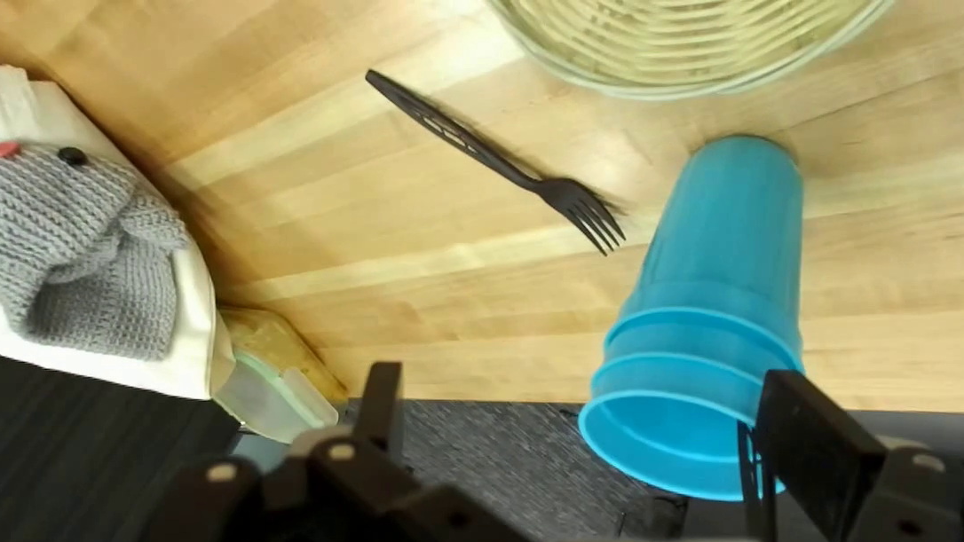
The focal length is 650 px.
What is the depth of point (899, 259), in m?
0.325
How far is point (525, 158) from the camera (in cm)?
36.2
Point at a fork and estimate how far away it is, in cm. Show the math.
Location: (507, 168)
Endpoints: (404, 85), (624, 241)
Size in pixels = sqrt((624 - 404)^2 + (241 - 85)^2) = 270 px
Actual size ≈ 15.3 cm
Depth = focal length * actual size / size in pixels = 650 * 15.3 / 270 = 36.8 cm
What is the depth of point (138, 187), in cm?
49.3
